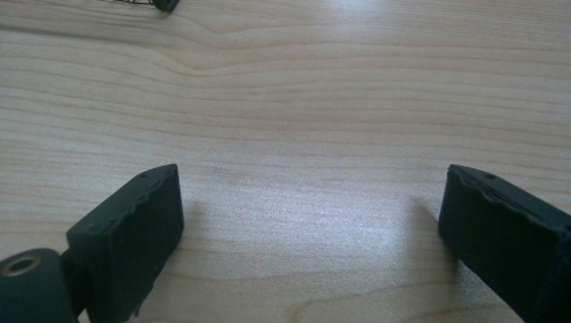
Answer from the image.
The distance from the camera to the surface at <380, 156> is 4.5 inches.
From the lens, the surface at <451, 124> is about 4.8 inches away.
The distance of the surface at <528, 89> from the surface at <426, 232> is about 3.4 inches.
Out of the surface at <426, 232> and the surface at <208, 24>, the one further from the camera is the surface at <208, 24>.
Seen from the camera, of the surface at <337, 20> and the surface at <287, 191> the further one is the surface at <337, 20>.
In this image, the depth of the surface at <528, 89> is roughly 5.1 inches.
